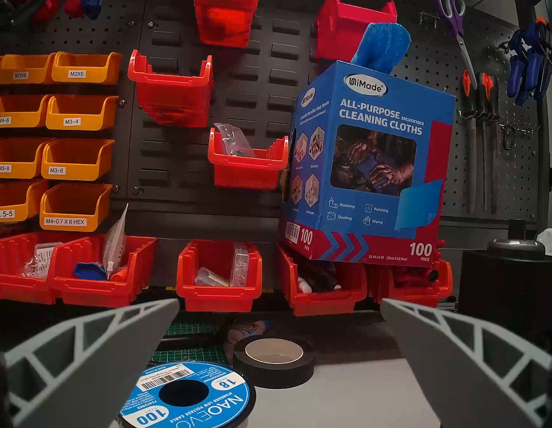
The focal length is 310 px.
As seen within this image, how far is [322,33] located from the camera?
524 mm

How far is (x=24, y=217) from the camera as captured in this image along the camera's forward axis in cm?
42.3

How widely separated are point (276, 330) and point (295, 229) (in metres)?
0.220

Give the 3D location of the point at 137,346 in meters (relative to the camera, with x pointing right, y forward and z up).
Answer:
(-0.041, 0.087, -0.039)

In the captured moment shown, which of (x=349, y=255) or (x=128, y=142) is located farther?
(x=128, y=142)

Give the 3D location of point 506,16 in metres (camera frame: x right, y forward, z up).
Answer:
(0.680, 0.768, 0.587)

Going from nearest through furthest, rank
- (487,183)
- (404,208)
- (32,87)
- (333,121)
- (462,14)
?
(333,121)
(404,208)
(32,87)
(462,14)
(487,183)

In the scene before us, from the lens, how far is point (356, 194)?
1.213 ft

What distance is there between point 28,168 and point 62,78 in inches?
5.83

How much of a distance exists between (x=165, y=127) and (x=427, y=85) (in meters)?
0.532

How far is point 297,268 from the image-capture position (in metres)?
0.397

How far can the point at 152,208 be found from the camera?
0.538 metres

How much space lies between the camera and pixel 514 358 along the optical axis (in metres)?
0.062

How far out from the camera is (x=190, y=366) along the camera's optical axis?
24.0cm

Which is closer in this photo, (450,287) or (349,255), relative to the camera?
(349,255)

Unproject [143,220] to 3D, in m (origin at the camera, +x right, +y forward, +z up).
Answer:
(-0.234, 0.539, -0.011)

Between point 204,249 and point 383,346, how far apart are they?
34.1 centimetres

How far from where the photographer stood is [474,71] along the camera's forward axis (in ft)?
2.115

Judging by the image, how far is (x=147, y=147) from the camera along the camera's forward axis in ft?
1.746

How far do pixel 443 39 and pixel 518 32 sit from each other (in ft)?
0.624

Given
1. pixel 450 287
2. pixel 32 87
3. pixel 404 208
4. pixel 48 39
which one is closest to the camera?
pixel 404 208

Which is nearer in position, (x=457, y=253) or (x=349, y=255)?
(x=349, y=255)

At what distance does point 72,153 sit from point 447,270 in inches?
24.42
